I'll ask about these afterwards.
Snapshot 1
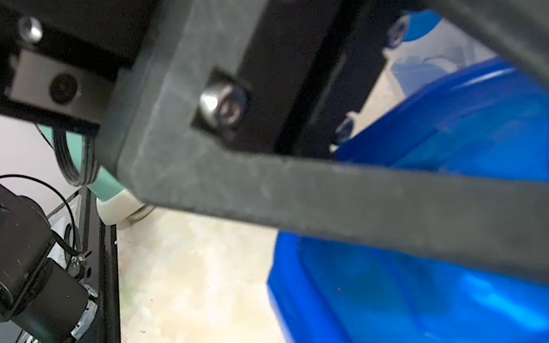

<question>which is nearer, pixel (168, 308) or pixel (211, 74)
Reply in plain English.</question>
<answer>Pixel (211, 74), I think.</answer>
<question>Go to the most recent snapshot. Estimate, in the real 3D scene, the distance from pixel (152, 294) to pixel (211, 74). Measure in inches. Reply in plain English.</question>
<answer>12.9 inches or so.</answer>
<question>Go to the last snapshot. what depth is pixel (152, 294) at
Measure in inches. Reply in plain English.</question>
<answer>Approximately 13.8 inches.</answer>
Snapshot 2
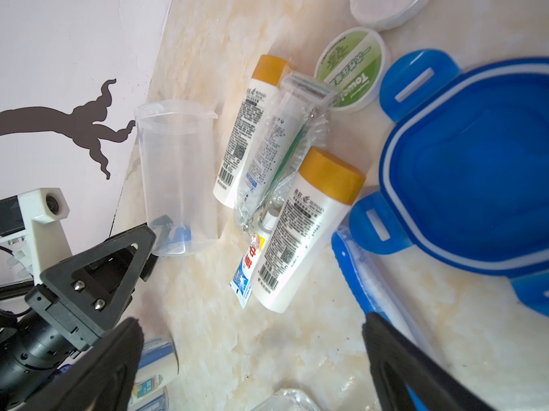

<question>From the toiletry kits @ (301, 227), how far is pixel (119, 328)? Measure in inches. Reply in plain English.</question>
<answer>approx 4.6 inches</answer>
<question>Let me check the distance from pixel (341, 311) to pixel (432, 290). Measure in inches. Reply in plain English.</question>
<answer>It's about 2.4 inches.</answer>
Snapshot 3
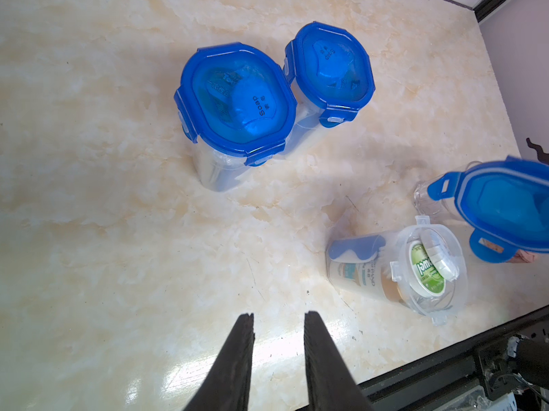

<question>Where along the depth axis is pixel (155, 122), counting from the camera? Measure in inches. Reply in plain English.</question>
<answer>11.0 inches.</answer>
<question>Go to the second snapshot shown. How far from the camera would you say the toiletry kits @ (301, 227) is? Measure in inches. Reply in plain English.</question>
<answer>Close to 6.5 inches.</answer>
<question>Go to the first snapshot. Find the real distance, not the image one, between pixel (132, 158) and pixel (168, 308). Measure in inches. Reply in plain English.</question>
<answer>Estimated: 11.5 inches.</answer>
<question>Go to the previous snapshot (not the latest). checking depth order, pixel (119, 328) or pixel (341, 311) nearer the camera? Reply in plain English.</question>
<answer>The closer one is pixel (119, 328).</answer>
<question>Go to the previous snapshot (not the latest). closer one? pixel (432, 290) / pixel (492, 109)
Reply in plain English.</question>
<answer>Pixel (492, 109) is in front.</answer>
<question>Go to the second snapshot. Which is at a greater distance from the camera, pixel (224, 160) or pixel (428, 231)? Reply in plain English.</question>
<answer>It's pixel (224, 160).</answer>
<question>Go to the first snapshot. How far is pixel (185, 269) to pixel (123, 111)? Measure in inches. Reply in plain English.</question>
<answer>About 11.9 inches.</answer>
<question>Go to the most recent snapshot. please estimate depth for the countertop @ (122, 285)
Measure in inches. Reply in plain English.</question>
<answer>It's about 9.6 inches away.</answer>
